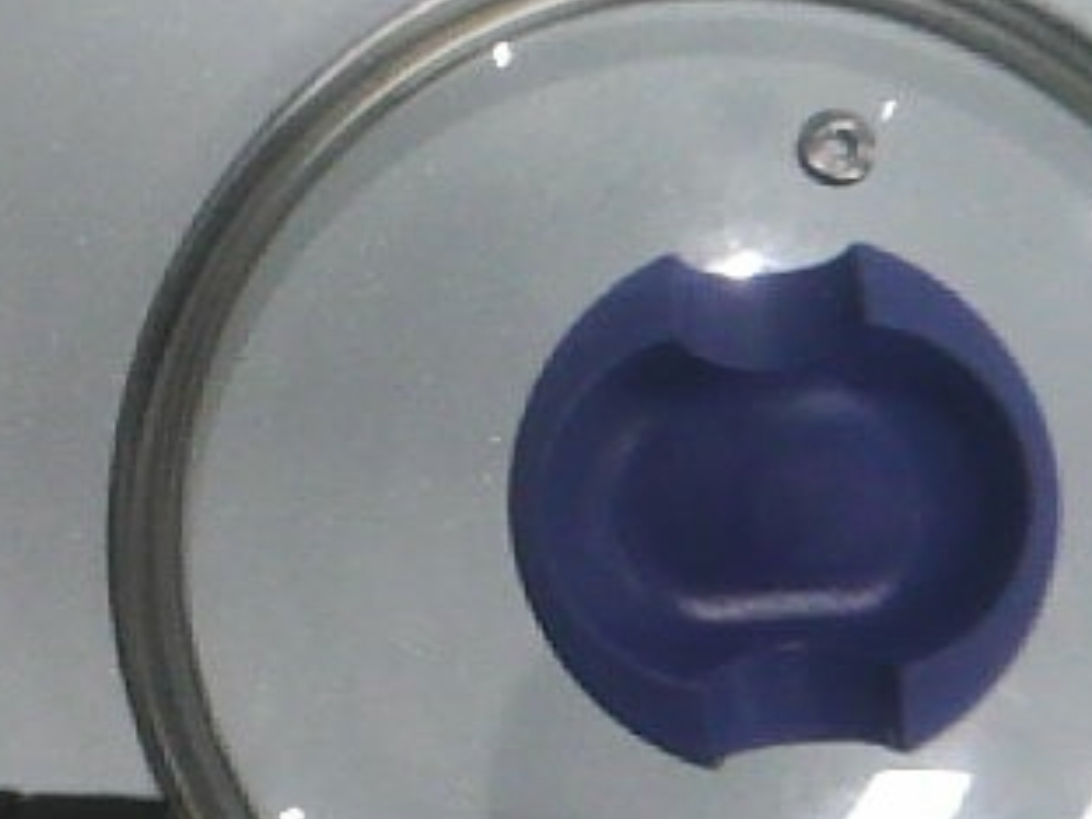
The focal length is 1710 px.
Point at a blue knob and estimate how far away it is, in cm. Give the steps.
Pixel: (785, 512)
Endpoints: (511, 528), (1055, 480)
Size in the image = √((1055 − 511)² + (528 − 480)²) = 546 px
Actual size ≈ 6.3 cm
Depth = focal length × actual size / size in the image = 1710 × 6.3 / 546 = 19.7 cm
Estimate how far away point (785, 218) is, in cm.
25.5
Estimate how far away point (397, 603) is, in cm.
24.6
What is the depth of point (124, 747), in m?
0.241
